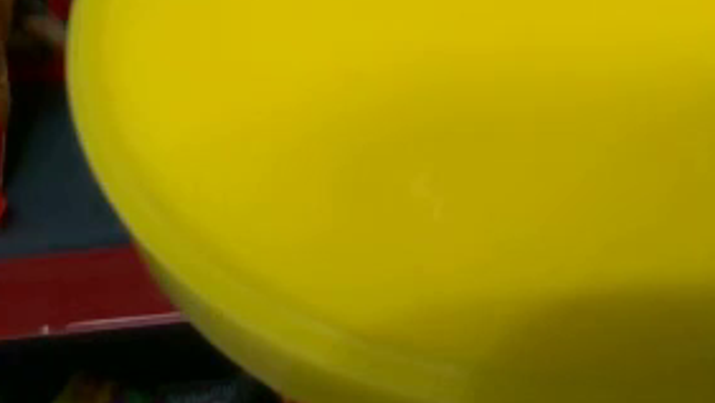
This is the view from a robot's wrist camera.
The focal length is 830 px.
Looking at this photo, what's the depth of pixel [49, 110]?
0.514m from the camera.

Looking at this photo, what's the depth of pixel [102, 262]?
0.417m from the camera.

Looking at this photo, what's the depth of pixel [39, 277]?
0.428m from the camera.

